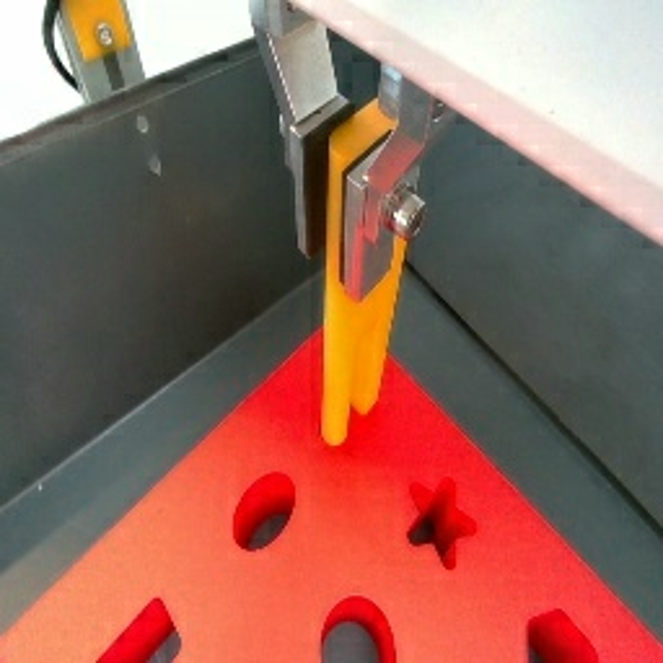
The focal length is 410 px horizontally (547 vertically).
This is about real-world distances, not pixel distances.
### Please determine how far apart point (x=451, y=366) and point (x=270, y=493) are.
169 mm

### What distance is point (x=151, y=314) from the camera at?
278 mm

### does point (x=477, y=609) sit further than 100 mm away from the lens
yes

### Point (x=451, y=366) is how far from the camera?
323 mm

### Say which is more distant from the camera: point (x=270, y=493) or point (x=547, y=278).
point (x=547, y=278)

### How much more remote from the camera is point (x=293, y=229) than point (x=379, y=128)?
203 mm

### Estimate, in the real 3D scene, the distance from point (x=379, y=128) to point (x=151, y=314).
207 mm

